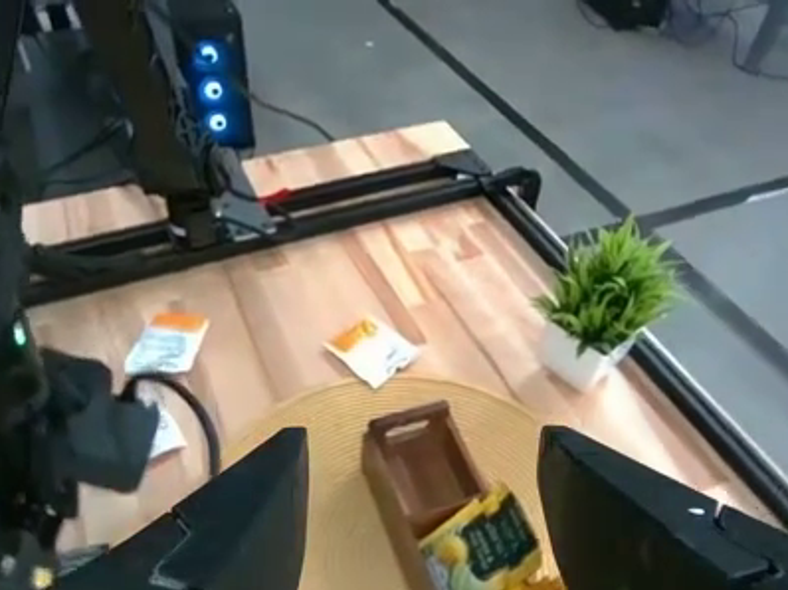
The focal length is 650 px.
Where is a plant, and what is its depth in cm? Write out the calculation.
Location: (612, 295)
Edge pixels: (560, 328), (658, 242)
Span in pixels = √((658 − 560)² + (328 − 242)²) = 130 px
Physical span ≈ 11.1 cm
Depth = focal length × physical span ÷ span in pixels = 650 × 11.1 ÷ 130 = 55.5 cm
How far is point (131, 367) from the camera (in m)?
0.627
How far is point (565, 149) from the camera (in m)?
2.505
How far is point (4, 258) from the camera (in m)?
0.311
